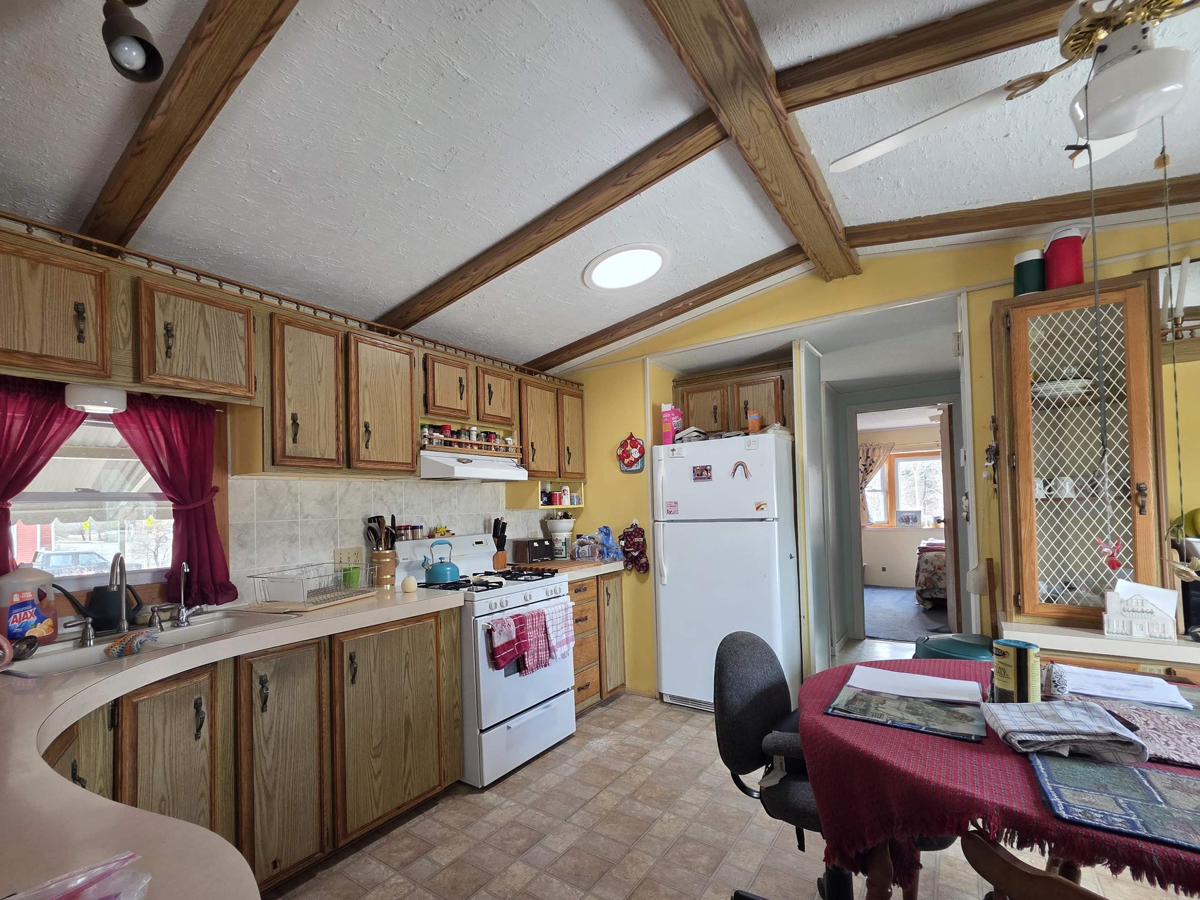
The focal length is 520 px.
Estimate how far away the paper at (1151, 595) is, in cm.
186.4
